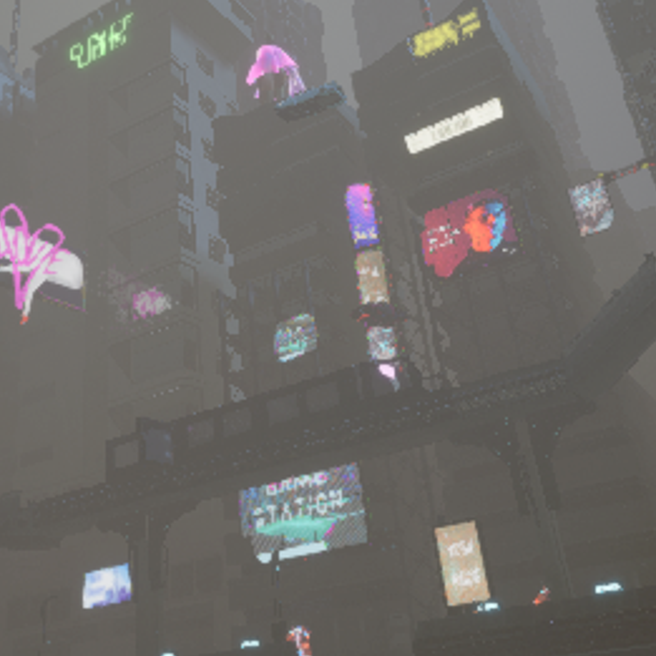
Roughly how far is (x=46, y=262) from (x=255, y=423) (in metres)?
38.6

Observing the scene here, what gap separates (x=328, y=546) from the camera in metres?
54.9

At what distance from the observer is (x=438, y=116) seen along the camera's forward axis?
58925 millimetres

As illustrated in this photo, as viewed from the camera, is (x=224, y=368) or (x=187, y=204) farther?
(x=187, y=204)

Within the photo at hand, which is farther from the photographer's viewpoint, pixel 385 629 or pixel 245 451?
pixel 385 629

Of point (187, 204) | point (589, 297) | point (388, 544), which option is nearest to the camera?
point (388, 544)

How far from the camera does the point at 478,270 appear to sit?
55.4 meters

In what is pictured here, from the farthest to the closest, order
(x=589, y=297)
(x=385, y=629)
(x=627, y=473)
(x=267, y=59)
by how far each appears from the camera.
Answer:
(x=267, y=59) → (x=589, y=297) → (x=385, y=629) → (x=627, y=473)

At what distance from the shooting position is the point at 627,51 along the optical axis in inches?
2029

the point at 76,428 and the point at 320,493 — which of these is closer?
the point at 320,493

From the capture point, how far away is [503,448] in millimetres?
43305

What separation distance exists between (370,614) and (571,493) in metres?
14.6

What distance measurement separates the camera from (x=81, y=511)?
5385 cm

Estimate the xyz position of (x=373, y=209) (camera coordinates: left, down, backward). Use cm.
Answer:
(-375, -1011, -6617)

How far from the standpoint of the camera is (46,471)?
7690 centimetres

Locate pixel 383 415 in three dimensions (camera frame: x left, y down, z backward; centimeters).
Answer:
(-294, 442, -4352)

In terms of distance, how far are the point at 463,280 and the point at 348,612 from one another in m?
22.3

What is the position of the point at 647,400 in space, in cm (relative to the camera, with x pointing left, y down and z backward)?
(-2274, 488, -5806)

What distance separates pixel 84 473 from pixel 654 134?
55.2 metres

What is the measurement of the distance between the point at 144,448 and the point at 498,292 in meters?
24.9

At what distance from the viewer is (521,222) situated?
180 feet

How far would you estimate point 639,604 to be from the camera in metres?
35.6

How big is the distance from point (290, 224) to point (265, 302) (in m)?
6.67
